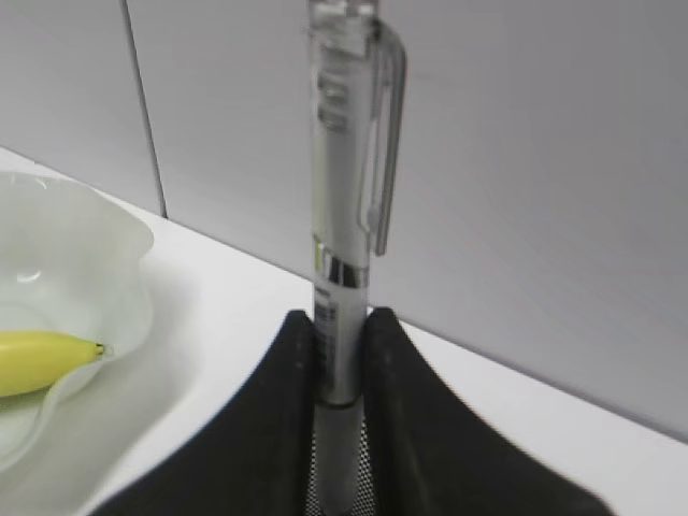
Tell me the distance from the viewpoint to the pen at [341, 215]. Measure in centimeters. I'd estimate 9.9 cm.
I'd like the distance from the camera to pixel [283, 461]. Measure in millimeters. Roughly 66 mm from the viewpoint.
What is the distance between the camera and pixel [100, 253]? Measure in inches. 12.7 in, roughly.
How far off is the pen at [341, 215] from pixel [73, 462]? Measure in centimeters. I get 21.5 cm.
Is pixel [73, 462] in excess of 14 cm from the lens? yes
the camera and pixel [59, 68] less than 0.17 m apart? no
